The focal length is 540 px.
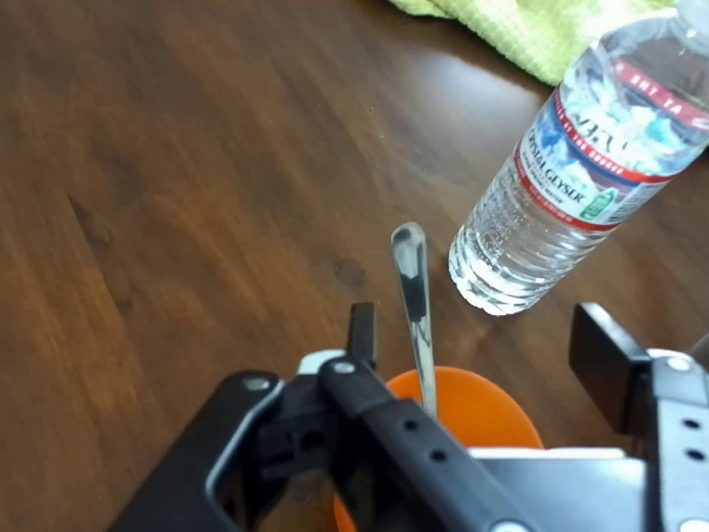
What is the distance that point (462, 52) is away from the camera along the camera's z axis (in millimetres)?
467

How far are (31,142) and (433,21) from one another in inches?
13.20

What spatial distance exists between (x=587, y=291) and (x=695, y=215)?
14.3 cm

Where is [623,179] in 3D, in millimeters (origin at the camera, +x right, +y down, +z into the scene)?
(112, -36, 222)

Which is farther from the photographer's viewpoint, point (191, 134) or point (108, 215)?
point (191, 134)

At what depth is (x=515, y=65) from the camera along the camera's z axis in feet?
1.55

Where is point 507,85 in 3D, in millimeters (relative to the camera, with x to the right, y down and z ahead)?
(129, -153, 456)

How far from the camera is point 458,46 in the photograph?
470mm

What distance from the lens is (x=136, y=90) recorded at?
1.214 ft

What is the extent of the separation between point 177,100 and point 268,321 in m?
0.17

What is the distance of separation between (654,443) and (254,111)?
0.35 metres

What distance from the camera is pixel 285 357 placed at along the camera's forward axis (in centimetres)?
29.8

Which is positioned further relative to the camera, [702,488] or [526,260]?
[526,260]

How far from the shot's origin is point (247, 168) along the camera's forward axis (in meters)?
0.35

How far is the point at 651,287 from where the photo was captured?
1.231 ft

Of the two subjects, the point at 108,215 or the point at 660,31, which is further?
the point at 108,215

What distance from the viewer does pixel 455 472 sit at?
8.1 cm
